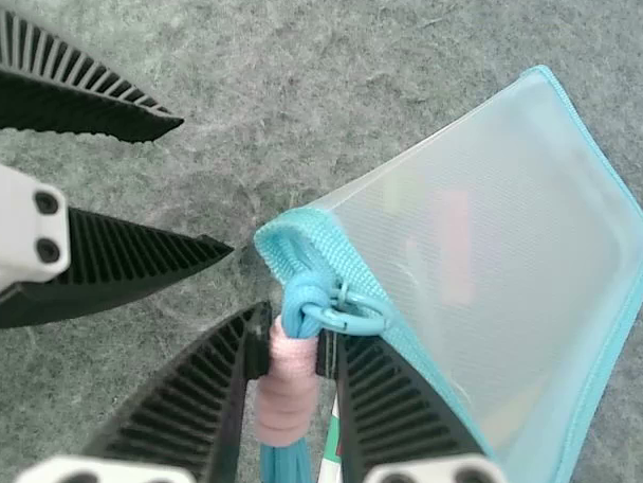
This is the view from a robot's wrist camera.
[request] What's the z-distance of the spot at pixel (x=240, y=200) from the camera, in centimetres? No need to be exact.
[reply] about 24 centimetres
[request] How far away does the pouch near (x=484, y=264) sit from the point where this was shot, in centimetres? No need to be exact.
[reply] about 26 centimetres
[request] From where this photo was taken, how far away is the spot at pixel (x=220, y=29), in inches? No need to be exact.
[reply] about 10 inches
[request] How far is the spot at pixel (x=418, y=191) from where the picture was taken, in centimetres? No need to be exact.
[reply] about 26 centimetres
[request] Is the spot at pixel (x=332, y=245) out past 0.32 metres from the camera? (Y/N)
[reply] N
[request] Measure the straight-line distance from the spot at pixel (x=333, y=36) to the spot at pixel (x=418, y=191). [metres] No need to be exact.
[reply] about 0.10 metres
